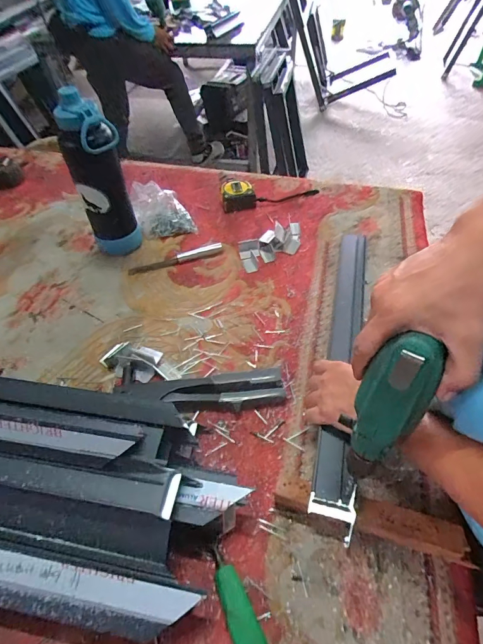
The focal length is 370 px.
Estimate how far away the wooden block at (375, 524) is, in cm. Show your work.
Edge pixels: (277, 488), (467, 547)
Actual span: about 23.4 cm
Span in the image = sqrt((467 - 277)^2 + (547 - 488)^2) = 199 px
Distance = focal length * actual span / span in the image = 370 * 23.4 / 199 = 43.5 cm
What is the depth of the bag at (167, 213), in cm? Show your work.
Edge pixels: (132, 183), (196, 231)
Actual span: about 17.4 cm
Span in the image = sqrt((196 - 132)^2 + (231 - 183)^2) = 80 px
Distance = focal length * actual span / span in the image = 370 * 17.4 / 80 = 80.5 cm
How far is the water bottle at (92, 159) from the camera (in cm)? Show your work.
Edge pixels: (72, 85), (115, 255)
Actual span: about 32.2 cm
Span in the image = sqrt((115 - 72)^2 + (255 - 85)^2) = 175 px
Distance = focal length * actual span / span in the image = 370 * 32.2 / 175 = 68.1 cm
